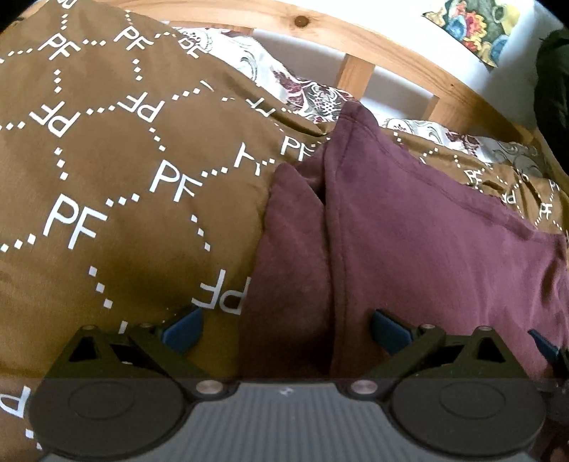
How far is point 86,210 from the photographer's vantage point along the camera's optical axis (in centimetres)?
11.5

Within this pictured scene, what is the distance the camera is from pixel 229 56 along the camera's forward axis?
0.813 ft

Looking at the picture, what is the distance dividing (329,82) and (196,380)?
427 mm

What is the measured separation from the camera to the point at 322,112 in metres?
0.32

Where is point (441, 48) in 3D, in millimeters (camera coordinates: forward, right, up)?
(339, 304, 390)

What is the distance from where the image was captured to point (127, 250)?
126 mm

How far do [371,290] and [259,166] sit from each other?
4.99 inches

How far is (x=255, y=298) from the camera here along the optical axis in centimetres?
15.1

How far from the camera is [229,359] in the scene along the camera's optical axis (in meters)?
0.14

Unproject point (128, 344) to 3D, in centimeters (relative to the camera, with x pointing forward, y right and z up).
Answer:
(7.8, -5.7, -3.6)

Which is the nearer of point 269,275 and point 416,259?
point 269,275

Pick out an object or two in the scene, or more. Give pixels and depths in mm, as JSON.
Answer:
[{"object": "maroon garment", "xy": [427, 242], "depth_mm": 205}, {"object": "brown bedspread", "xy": [107, 160], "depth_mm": 131}]

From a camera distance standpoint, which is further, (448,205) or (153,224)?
(448,205)

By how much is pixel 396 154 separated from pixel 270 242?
172mm

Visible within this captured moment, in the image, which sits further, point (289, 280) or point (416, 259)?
point (416, 259)

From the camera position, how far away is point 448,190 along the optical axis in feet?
0.84

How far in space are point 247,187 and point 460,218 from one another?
0.745 feet

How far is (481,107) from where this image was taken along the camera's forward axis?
37.5 centimetres
